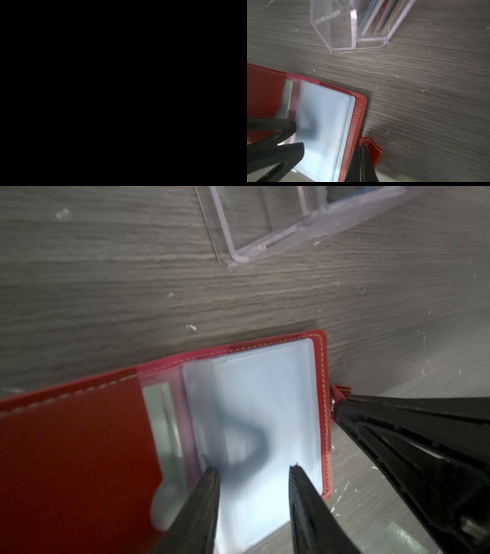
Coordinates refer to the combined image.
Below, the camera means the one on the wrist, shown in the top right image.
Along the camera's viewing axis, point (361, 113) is 10.0 centimeters out.
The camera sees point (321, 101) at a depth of 10.8 centimeters.
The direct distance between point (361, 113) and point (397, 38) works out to 7.3 centimeters.
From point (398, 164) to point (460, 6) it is 13.2 centimeters.
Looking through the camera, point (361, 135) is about 10.4 centimeters away.
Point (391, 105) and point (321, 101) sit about 7.3 centimeters from each other.
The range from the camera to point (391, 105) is 9.6 centimeters.
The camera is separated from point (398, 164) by 9.5 centimeters.
